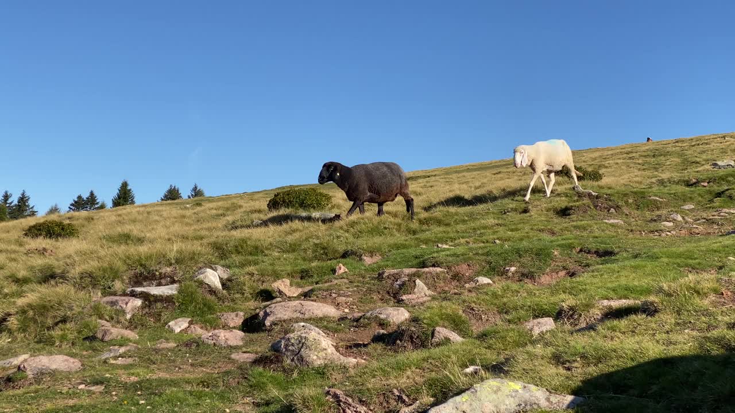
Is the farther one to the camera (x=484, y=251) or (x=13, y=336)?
(x=484, y=251)

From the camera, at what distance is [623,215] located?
1880 cm

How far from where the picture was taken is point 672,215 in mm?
18172

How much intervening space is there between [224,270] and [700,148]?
42.8 metres

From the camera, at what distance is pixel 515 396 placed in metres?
4.75

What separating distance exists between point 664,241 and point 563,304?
7.33 m

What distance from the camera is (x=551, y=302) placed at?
934cm

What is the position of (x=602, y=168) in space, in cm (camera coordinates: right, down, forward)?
(1695, -276, 3847)

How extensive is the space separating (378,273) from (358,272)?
2.44ft

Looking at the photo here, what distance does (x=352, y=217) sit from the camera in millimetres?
19391

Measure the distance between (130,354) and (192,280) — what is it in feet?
13.1

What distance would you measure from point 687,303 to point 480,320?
318 cm

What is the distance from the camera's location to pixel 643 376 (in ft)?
16.6

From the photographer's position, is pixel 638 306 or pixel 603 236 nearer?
pixel 638 306

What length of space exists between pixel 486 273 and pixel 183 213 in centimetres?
2498

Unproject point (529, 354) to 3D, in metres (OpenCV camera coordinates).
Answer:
(1.85, 1.70, 6.09)

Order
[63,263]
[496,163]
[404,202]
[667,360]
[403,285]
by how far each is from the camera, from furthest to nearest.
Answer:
[496,163] → [404,202] → [63,263] → [403,285] → [667,360]

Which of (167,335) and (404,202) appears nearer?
(167,335)

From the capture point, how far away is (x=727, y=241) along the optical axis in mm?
12695

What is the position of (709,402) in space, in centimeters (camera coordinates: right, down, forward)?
(280, 161, 436)

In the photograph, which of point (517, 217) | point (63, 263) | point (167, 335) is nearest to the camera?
point (167, 335)

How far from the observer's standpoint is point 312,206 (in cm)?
2658

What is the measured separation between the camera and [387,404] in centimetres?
543
